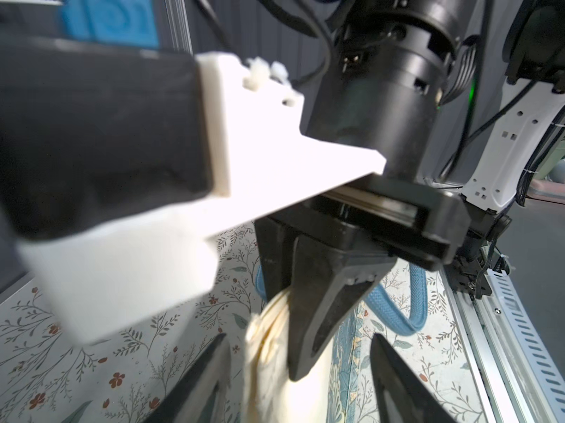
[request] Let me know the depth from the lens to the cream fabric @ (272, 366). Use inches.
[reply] 3.8
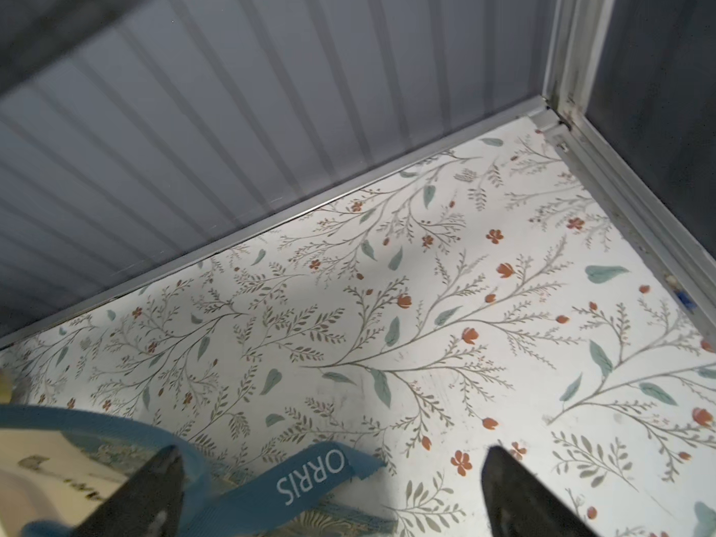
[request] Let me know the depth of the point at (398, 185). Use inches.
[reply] 18.0
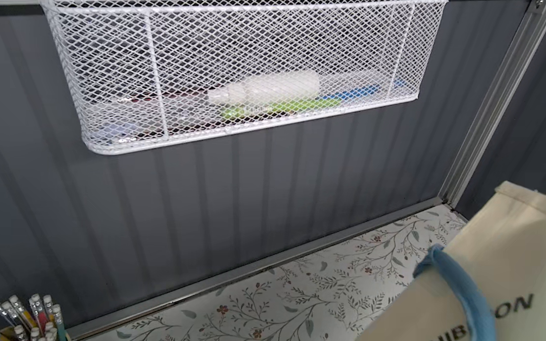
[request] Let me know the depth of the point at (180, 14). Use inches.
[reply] 11.1
